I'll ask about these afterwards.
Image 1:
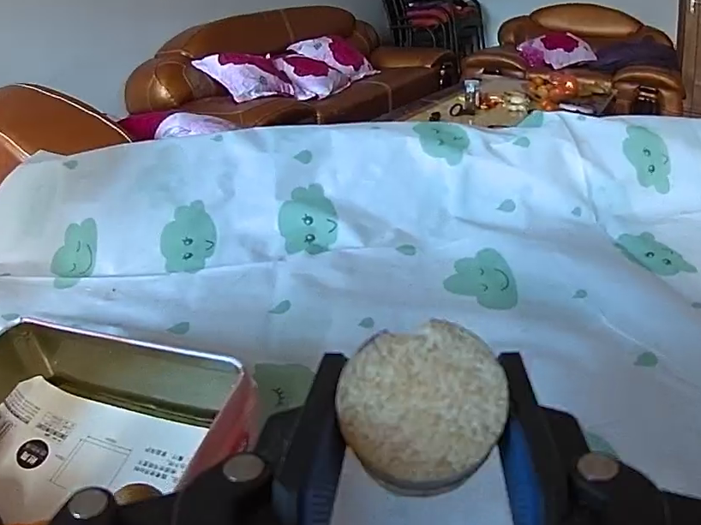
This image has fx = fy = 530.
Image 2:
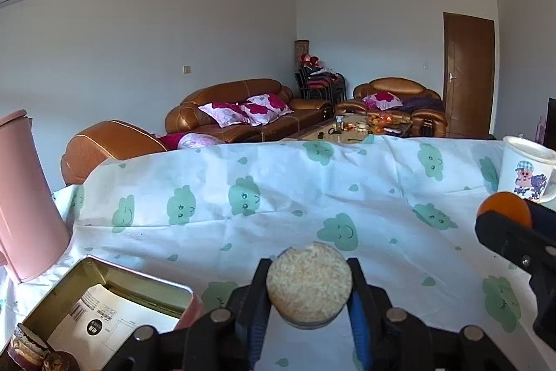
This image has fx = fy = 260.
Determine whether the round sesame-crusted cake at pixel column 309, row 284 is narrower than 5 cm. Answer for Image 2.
Yes.
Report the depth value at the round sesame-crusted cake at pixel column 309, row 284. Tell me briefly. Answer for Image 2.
Somewhere near 9.5 cm.
